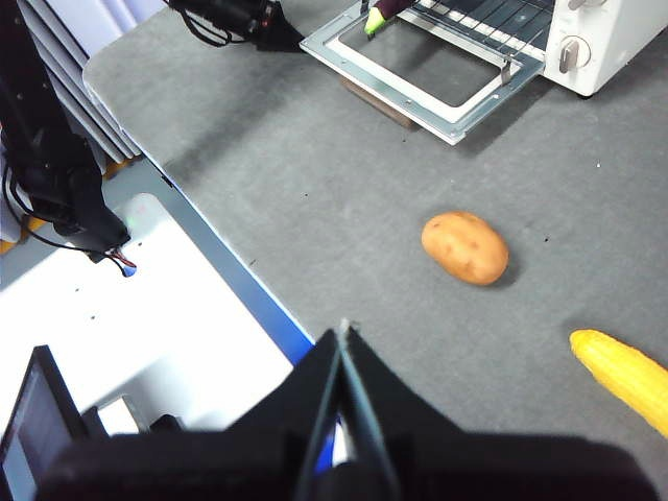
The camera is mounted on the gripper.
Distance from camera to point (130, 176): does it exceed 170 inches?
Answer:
No.
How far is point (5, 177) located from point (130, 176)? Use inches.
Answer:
53.2
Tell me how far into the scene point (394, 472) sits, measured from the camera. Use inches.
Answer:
2.7
